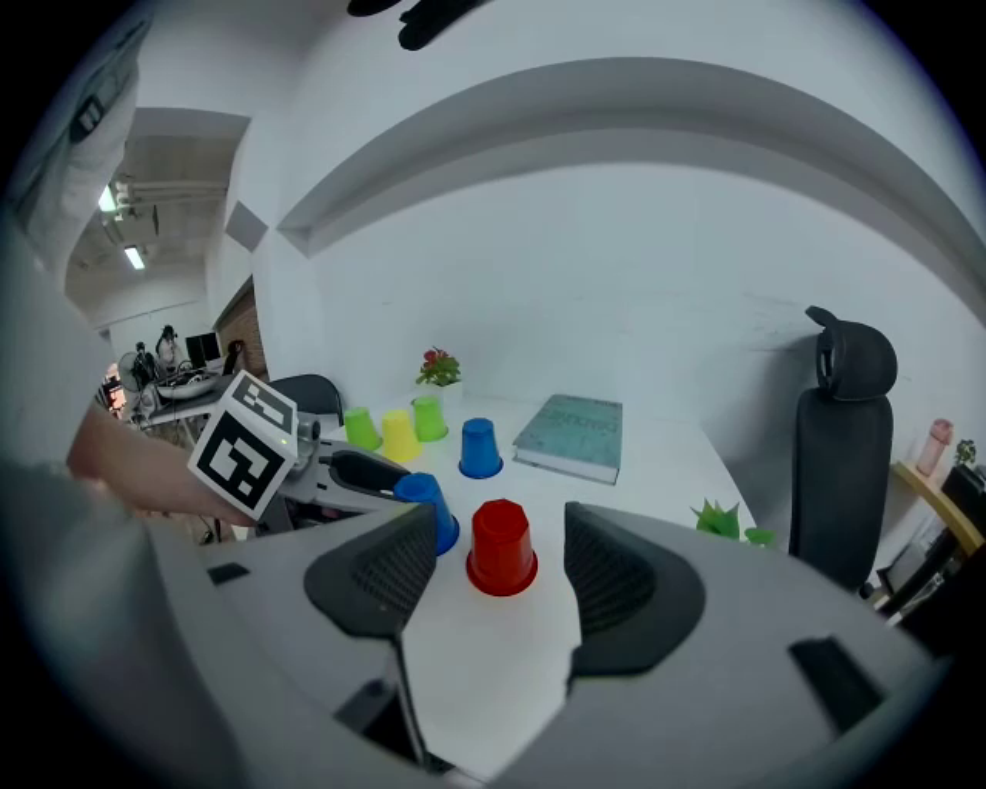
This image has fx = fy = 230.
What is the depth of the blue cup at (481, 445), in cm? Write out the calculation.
Real size ≈ 9.2 cm
Edges: (481, 418), (481, 478)
Apparent size = 478 - 418 = 60 px
Depth = focal length · real size / apparent size = 230 · 9.2 / 60 = 35.3 cm
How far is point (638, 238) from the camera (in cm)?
38.7
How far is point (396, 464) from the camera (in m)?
0.26
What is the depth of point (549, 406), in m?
0.51
